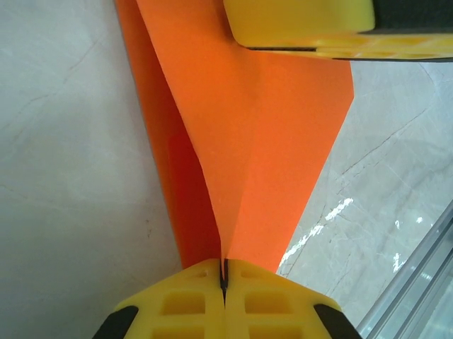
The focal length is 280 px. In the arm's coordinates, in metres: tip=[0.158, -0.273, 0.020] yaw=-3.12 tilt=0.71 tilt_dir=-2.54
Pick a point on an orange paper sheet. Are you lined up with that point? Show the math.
Orange paper sheet: pixel (252, 118)
Where the gripper would land if lowered straight down: (214, 268)
Gap right in the image ≈ 0.013 m
Gap up in the image ≈ 0.053 m
Image right, in the arm's axes = (cos(yaw), sin(yaw)) = (cos(-3.12), sin(-3.12)) = (-1.000, -0.022)
Image up, in the arm's axes = (-sin(yaw), cos(yaw)) = (0.022, -1.000)
Move = gap right × image right + gap up × image up = 0.013 × (-1.000, -0.022) + 0.053 × (0.022, -1.000) = (-0.012, -0.053) m
Target = tip + move = (0.158, -0.273) + (-0.012, -0.053) = (0.146, -0.326) m
Distance to move = √((-0.012)² + (-0.053)²) = 0.054 m
Lined up (within 0.02 m)? 0.054 ≥ 0.02, so no
